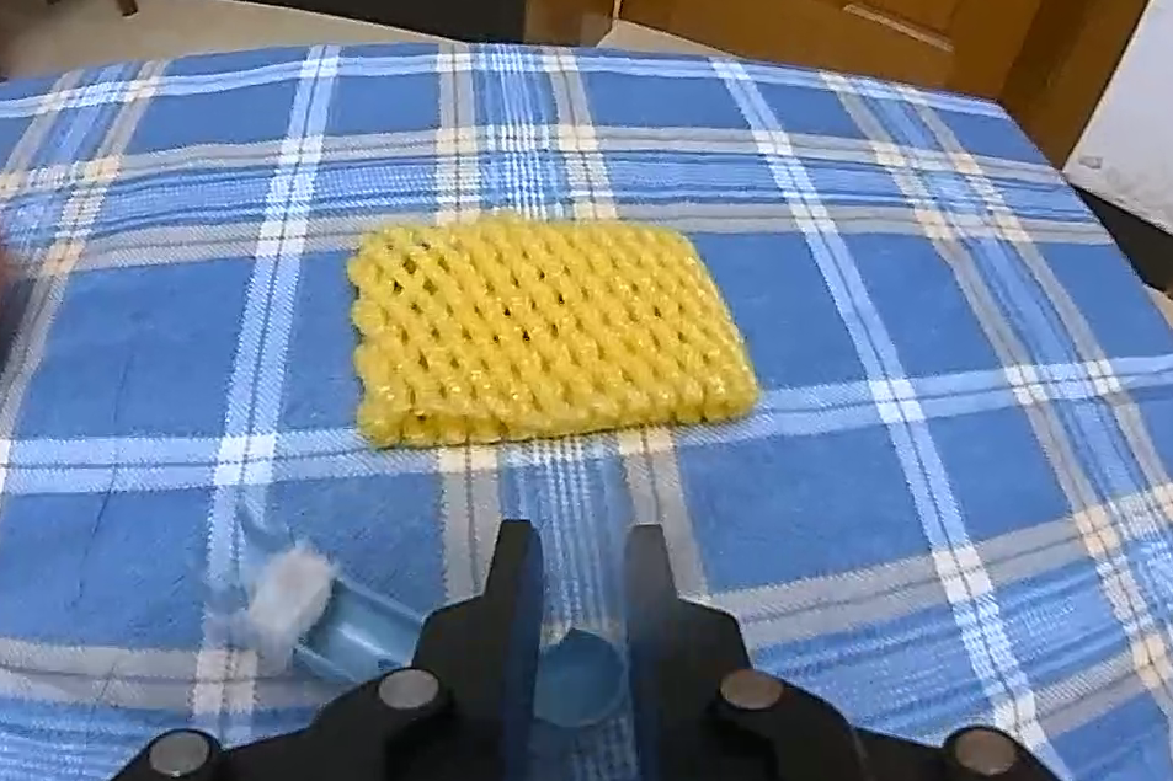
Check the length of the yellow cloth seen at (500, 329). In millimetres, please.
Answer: 81 millimetres
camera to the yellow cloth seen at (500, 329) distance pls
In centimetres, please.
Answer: 15.9 centimetres
